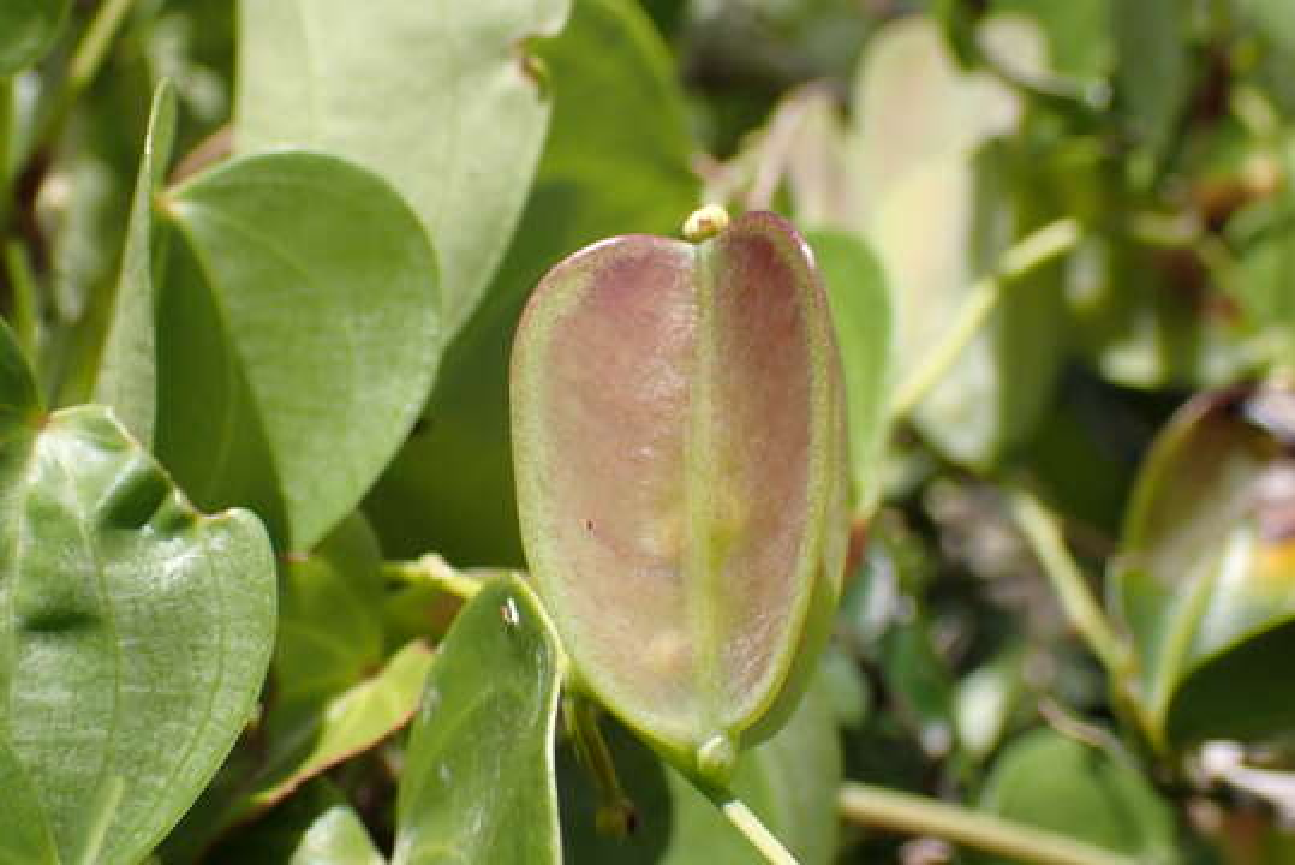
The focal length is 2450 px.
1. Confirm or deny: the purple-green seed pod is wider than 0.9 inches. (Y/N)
N.
